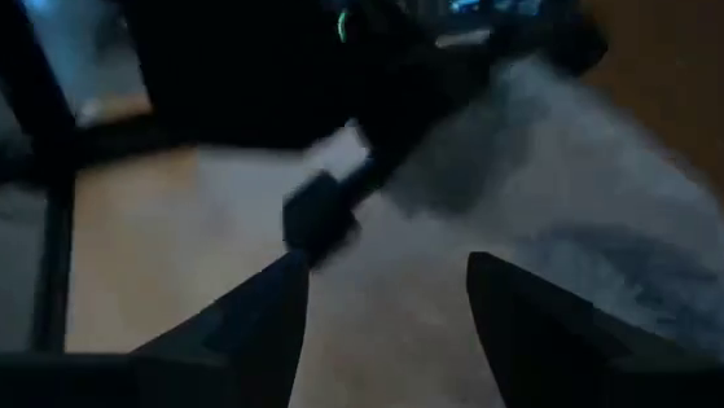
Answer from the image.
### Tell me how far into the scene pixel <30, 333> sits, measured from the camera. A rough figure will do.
0.29 m

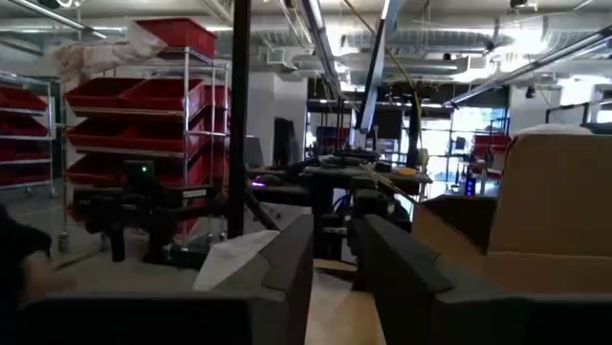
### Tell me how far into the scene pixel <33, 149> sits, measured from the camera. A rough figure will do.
2.80 m

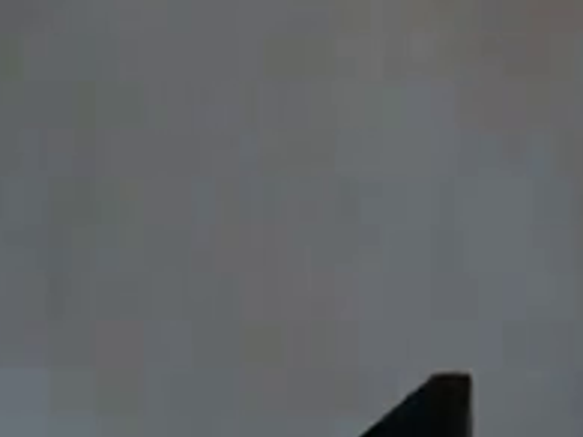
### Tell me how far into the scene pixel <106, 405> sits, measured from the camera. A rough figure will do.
0.22 m

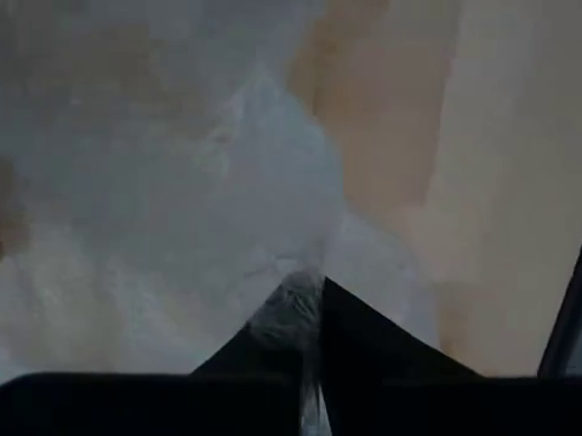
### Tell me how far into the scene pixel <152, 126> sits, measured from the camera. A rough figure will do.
0.27 m

